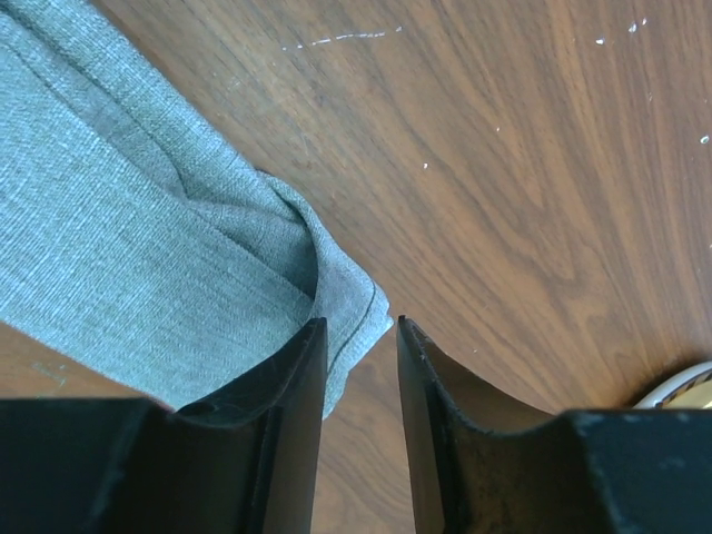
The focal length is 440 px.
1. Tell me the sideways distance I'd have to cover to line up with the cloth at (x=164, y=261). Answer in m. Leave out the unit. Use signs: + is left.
+0.058
